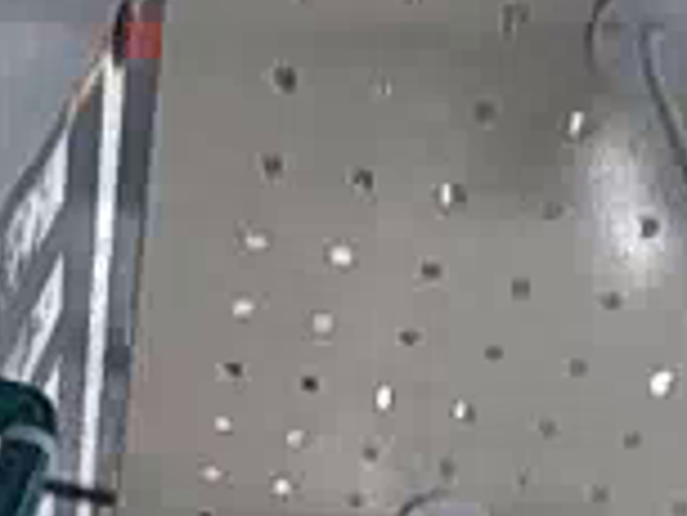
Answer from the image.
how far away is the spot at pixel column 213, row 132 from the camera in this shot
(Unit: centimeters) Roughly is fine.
Close to 31 cm.
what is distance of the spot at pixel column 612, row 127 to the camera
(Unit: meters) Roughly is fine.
Looks like 0.31 m.
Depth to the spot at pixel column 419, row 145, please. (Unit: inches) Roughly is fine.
Close to 12 in.
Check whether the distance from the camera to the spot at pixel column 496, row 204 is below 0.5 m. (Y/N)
Y
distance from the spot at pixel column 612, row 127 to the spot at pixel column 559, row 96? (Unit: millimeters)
About 19 mm apart.
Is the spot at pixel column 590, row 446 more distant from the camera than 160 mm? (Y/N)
Y
